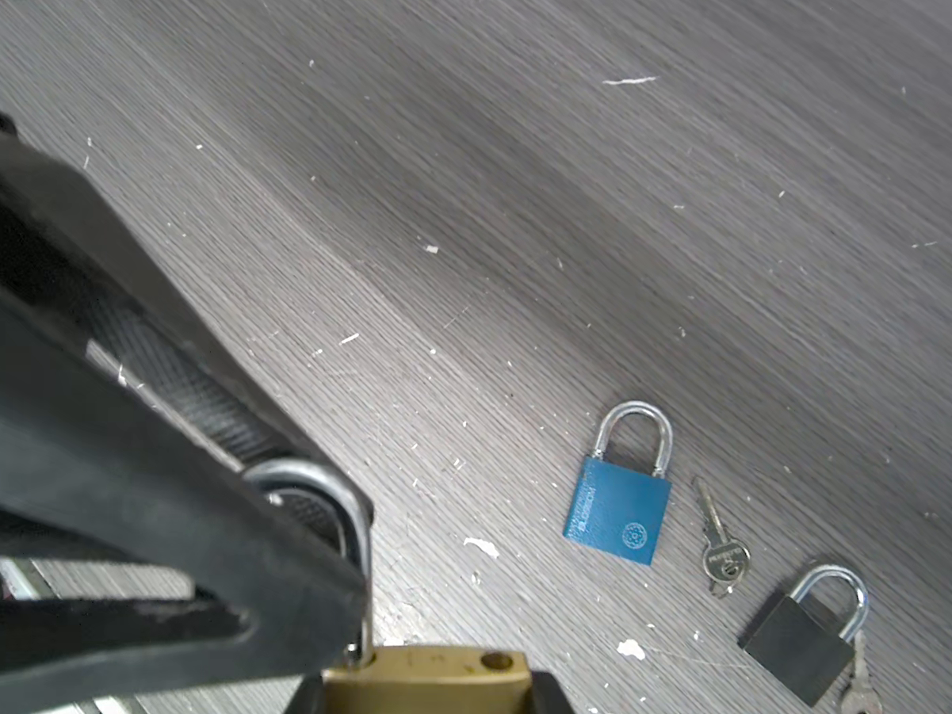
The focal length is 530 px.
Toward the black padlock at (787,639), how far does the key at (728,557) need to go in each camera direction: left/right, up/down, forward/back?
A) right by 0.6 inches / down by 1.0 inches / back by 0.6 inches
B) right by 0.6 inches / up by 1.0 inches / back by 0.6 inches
A
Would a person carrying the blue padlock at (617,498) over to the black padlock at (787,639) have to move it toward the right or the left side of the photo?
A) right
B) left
A
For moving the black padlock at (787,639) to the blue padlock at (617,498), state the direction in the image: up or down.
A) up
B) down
A
